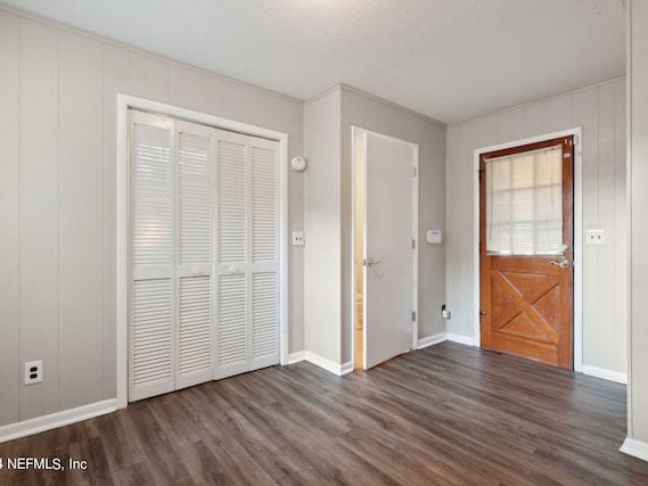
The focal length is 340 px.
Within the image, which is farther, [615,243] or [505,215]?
[505,215]

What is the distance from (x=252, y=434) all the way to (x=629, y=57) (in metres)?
3.01

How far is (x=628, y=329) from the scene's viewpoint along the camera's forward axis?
185 centimetres

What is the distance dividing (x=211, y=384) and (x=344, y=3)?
2828 mm

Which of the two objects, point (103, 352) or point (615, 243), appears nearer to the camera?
point (103, 352)

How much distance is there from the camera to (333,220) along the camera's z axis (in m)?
3.01

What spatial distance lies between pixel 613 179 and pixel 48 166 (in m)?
4.18

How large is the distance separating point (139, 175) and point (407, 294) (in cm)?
262

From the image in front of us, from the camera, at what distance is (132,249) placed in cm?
240

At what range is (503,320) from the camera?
348 centimetres

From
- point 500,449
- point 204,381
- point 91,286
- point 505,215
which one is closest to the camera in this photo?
point 500,449

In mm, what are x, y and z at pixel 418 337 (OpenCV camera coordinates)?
(1011, 1013, 3611)

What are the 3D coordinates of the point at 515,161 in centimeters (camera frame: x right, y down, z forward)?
(193, -83, 340)

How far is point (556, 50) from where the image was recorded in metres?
2.39

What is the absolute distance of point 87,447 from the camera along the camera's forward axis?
1.90 m

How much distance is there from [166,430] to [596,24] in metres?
3.66

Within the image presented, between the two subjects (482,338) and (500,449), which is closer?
(500,449)

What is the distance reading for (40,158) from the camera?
6.80 ft

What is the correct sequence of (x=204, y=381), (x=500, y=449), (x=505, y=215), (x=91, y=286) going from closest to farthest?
(x=500, y=449) < (x=91, y=286) < (x=204, y=381) < (x=505, y=215)

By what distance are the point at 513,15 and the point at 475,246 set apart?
7.42 feet

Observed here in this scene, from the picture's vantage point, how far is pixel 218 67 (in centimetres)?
264

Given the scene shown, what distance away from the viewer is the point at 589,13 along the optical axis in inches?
78.5

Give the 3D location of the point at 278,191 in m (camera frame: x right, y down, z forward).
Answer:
(-0.42, -0.48, 3.13)
